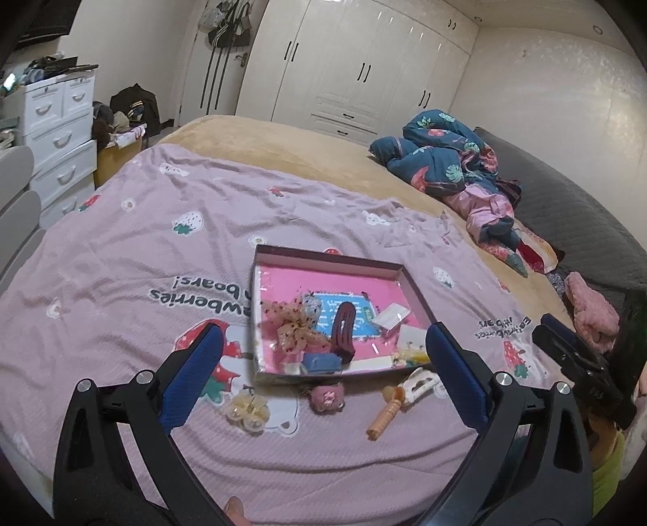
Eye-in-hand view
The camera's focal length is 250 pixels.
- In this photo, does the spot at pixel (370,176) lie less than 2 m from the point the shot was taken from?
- Yes.
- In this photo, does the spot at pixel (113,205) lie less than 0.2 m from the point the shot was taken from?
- No.
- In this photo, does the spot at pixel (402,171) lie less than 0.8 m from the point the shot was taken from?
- No.
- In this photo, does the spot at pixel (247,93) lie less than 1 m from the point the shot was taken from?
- No.
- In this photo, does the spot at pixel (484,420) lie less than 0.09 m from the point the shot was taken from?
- Yes.
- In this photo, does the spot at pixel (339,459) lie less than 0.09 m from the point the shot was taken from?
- No.
